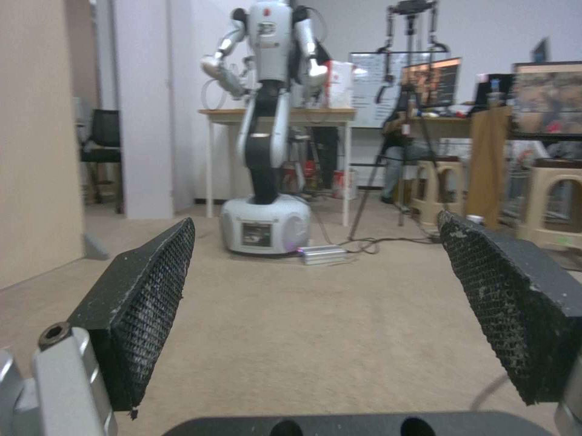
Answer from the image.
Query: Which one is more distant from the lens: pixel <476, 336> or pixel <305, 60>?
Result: pixel <305, 60>
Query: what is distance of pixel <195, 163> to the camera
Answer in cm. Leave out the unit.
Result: 270
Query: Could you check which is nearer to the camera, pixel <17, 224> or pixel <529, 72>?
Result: pixel <17, 224>
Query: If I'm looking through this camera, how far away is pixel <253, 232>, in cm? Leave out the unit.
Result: 147
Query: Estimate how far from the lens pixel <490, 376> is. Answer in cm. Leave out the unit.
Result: 73
